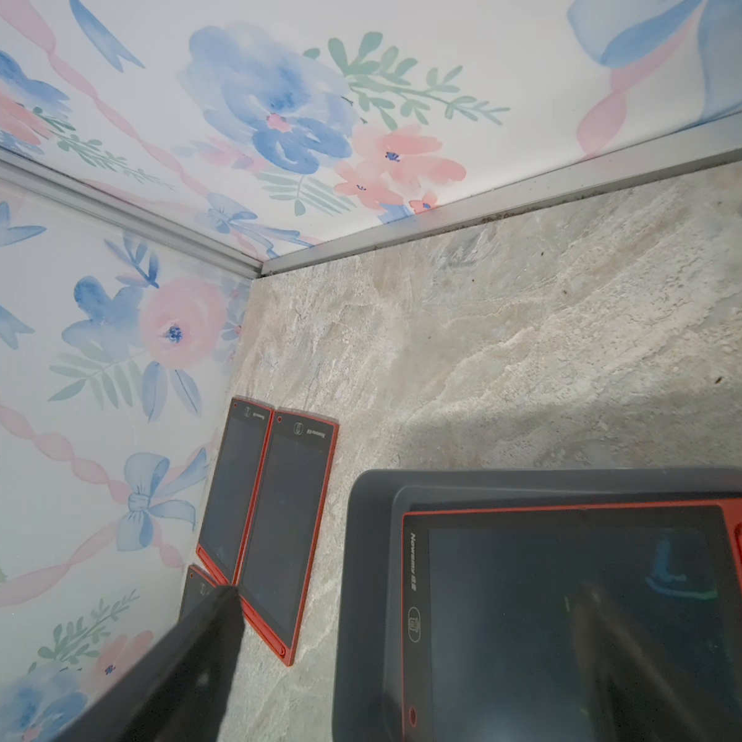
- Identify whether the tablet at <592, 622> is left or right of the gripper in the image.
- right
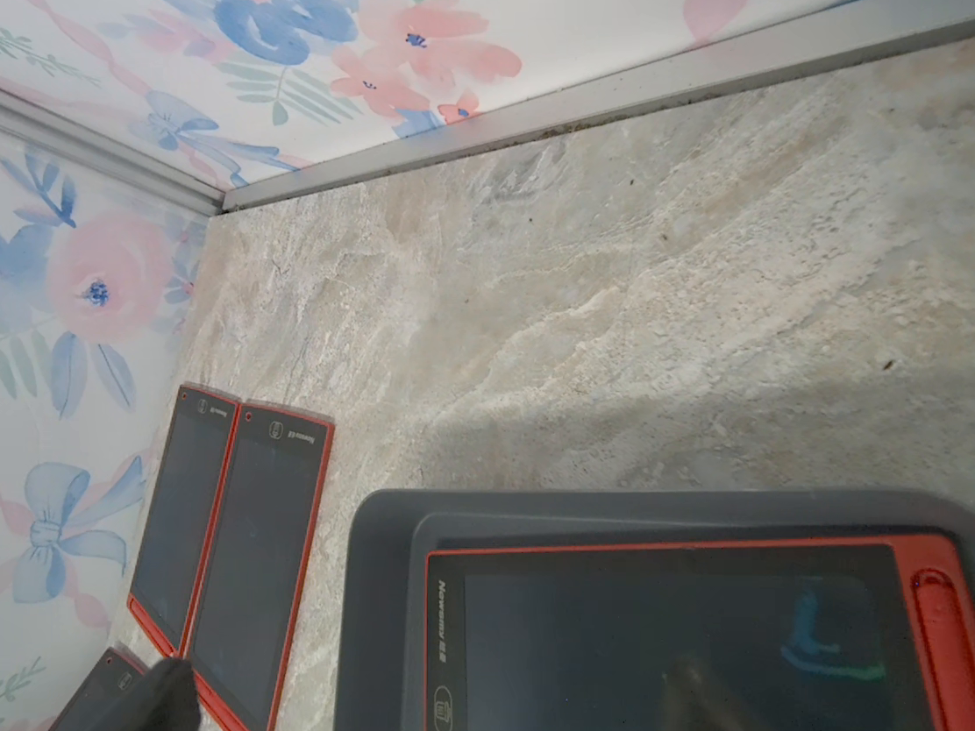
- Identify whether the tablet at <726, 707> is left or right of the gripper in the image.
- right
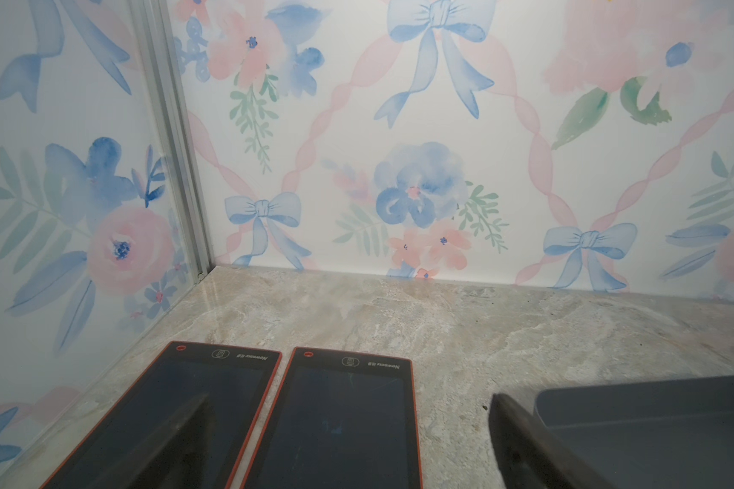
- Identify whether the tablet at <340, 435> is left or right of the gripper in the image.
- left
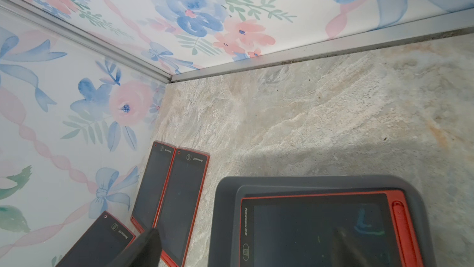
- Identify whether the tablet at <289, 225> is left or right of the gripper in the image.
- right
